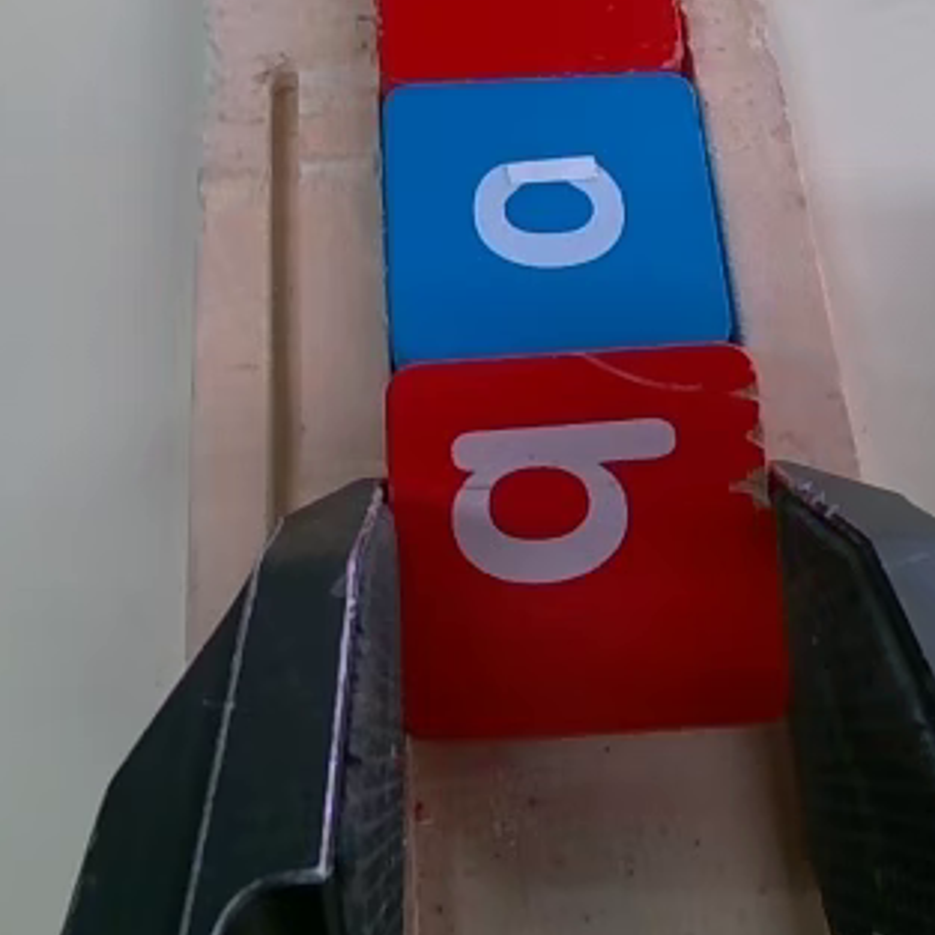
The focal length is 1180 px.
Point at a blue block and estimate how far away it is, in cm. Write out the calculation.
Position in the image: (545, 204)
Edge pixels: (385, 226), (713, 203)
Size in pixels = sqrt((713 - 385)^2 + (226 - 203)^2) = 329 px
Physical size: about 3.1 cm
Depth = focal length * physical size / size in pixels = 1180 * 3.1 / 329 = 11.1 cm
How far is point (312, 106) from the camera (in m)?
0.122
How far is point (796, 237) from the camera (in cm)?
11.3
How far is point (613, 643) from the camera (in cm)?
9.0
